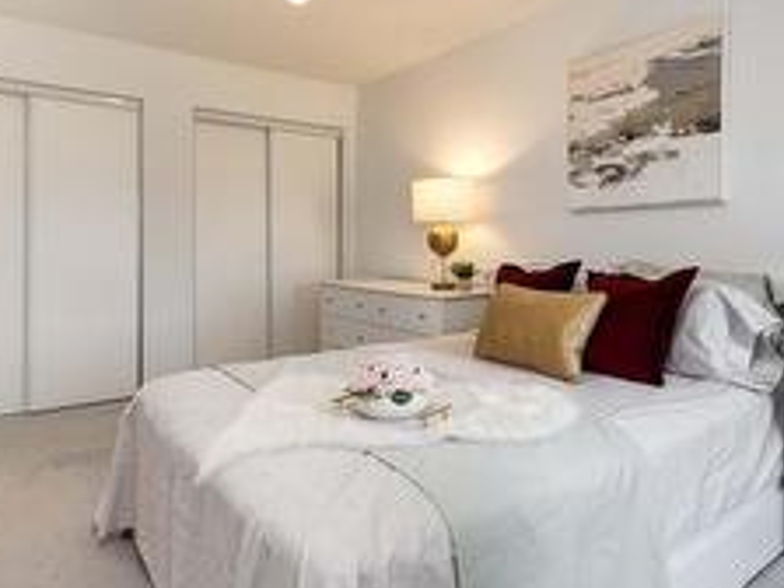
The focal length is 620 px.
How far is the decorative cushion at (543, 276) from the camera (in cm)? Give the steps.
Opposite edges: (494, 278), (579, 275)
Actual span ~ 39.0 cm
Apparent span = sqrt((579 - 494)**2 + (278 - 275)**2) = 85 px
Distance = focal length * actual span / apparent span = 620 * 39.0 / 85 = 284.5 cm
